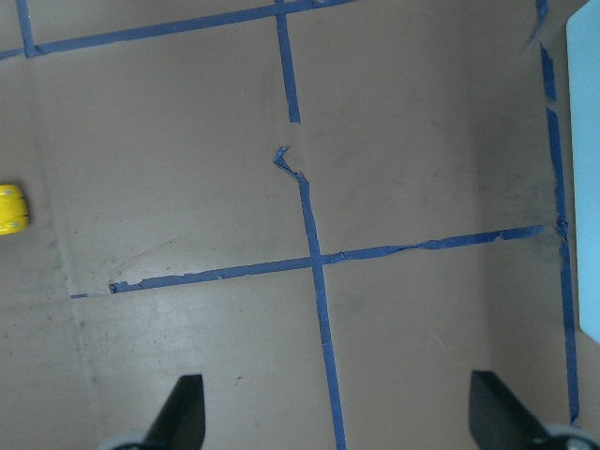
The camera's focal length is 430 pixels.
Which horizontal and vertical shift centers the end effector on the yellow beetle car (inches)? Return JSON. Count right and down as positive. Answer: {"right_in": -11.6, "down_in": -2.1}
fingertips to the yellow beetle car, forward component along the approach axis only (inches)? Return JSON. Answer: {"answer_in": 10.5}
